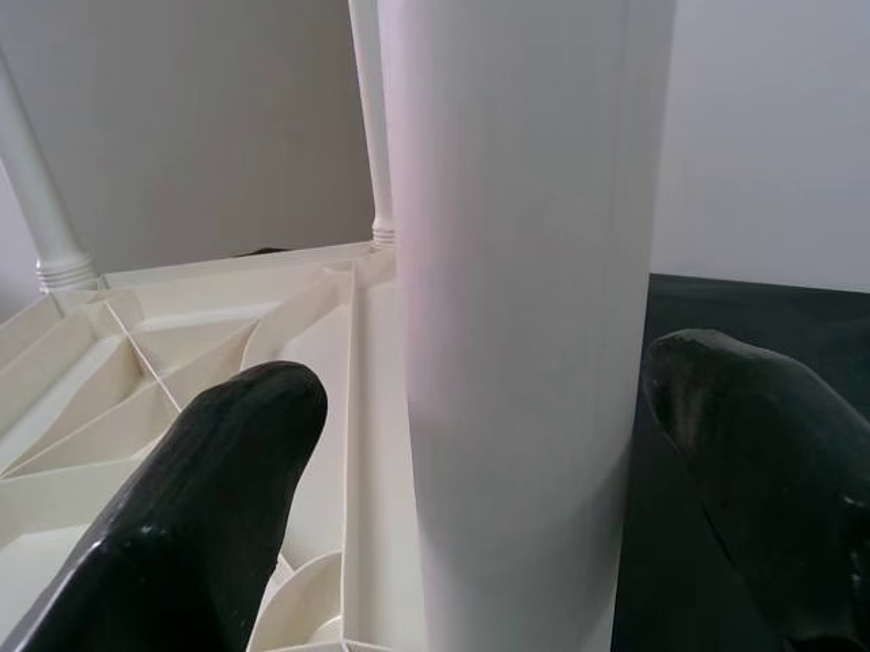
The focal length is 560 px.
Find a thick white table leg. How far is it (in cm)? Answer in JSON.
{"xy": [526, 105], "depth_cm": 6.8}
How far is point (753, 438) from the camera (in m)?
0.068
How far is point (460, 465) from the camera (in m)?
0.086
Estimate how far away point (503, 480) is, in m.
0.084
